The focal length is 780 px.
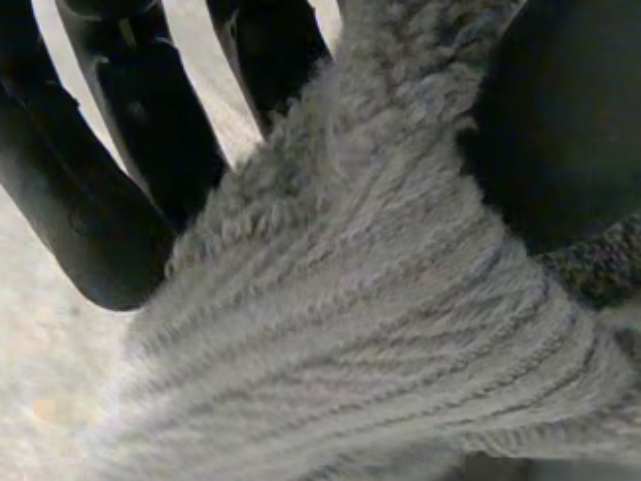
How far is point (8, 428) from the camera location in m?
0.625

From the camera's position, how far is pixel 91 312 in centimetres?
64.6

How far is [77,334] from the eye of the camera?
2.109ft

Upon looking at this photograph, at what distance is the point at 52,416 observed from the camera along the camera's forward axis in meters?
0.635

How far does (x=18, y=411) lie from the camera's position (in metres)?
0.628

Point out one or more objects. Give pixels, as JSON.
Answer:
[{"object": "towel", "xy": [359, 340]}]
